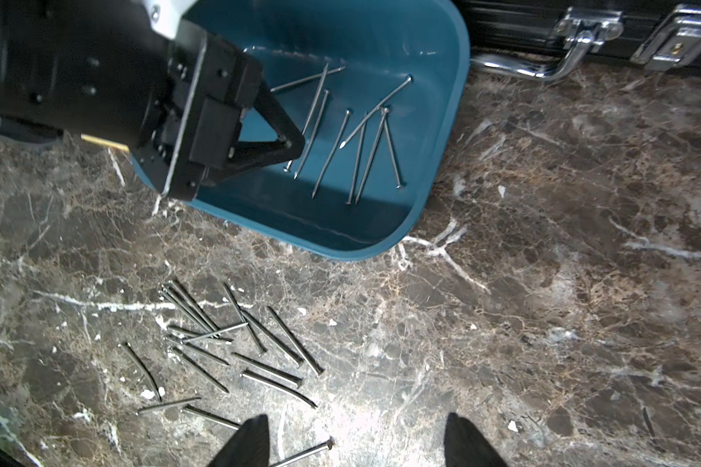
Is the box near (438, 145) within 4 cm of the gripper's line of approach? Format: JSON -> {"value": false}
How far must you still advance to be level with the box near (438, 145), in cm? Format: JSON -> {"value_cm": 11.8}
